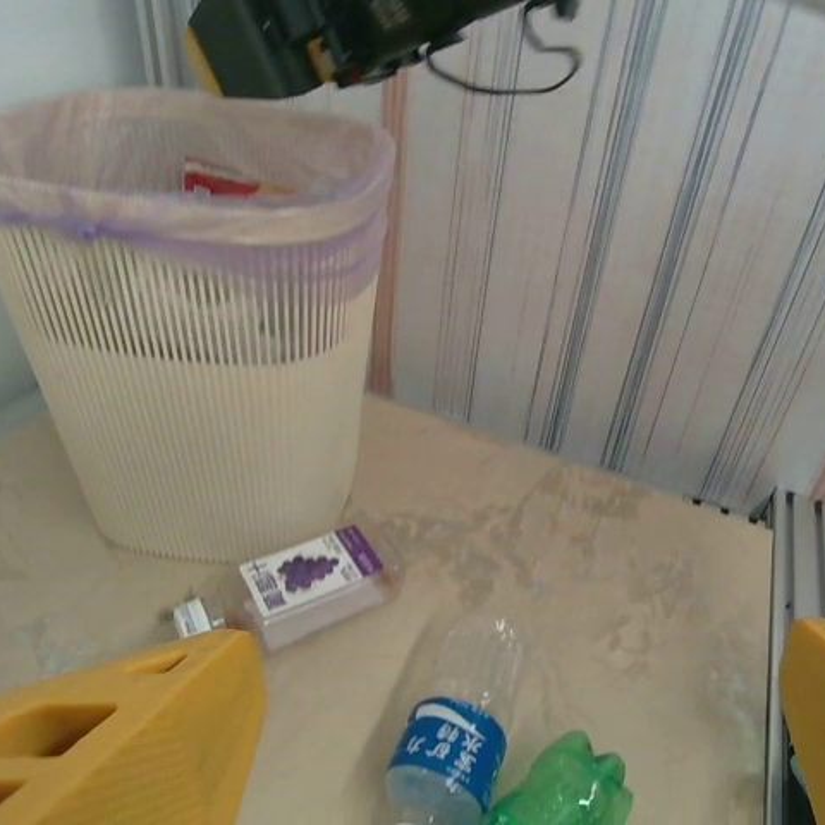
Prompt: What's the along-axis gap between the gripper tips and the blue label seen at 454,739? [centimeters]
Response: ~18.9 cm.

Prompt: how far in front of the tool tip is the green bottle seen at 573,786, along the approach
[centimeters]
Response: ~17.7 cm.

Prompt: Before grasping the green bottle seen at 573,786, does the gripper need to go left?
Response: No.

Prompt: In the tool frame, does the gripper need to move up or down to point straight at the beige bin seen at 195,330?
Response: Down.

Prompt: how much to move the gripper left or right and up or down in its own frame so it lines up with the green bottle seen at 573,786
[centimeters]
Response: Right 3.4 cm / down 28.8 cm.

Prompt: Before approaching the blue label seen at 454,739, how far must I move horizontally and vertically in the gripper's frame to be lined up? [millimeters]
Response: Left 34 mm / down 265 mm.

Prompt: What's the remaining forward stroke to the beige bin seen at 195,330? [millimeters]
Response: ~314 mm.

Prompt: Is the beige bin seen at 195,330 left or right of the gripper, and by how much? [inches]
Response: Left 7.7 in.

